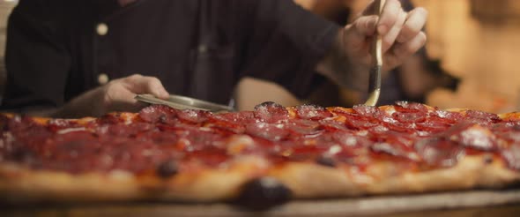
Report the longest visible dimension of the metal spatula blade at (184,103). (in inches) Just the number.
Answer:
5.9
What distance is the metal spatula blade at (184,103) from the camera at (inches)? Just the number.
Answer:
44.2
